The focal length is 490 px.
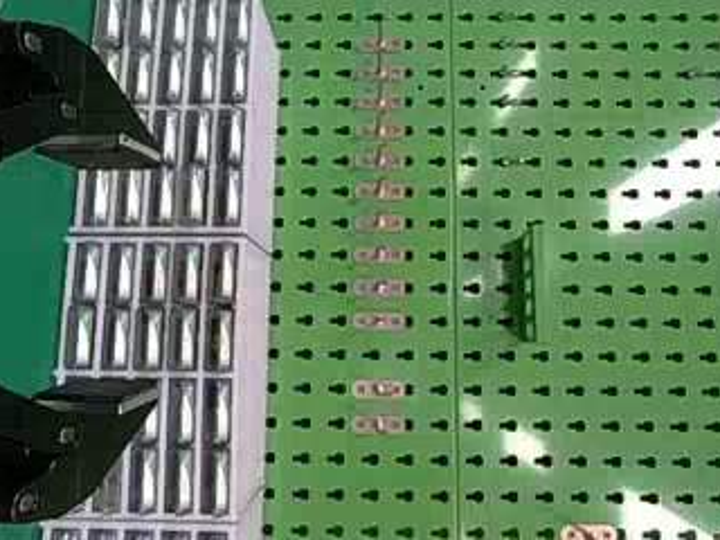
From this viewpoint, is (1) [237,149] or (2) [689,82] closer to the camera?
(1) [237,149]

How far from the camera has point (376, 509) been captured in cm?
68.8

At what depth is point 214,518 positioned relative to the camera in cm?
54.6

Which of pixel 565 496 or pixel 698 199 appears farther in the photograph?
pixel 698 199

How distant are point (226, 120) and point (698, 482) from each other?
822mm

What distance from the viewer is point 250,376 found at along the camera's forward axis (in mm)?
634

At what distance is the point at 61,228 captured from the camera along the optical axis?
1.946ft

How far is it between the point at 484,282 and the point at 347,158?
0.945ft

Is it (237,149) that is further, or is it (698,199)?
(698,199)

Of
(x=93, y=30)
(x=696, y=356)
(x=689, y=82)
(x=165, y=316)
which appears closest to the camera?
(x=165, y=316)

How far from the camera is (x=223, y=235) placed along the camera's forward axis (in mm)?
596

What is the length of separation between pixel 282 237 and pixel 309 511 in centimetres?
40.4

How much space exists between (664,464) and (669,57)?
63.4 centimetres

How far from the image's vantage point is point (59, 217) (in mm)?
587

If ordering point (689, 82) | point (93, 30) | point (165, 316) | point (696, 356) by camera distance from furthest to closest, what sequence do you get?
1. point (689, 82)
2. point (696, 356)
3. point (93, 30)
4. point (165, 316)

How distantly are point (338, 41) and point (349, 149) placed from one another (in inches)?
7.40

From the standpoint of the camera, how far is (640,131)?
29.85 inches

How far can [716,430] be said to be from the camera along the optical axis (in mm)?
700

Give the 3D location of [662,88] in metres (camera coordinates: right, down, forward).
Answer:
(0.485, -0.291, 0.767)

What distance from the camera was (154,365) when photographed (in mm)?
569

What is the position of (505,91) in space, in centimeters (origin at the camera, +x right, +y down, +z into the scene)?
(23.3, -28.7, 77.5)

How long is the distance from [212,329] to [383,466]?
0.321m

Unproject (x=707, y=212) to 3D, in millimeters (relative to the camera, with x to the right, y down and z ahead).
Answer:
(536, -89, 735)
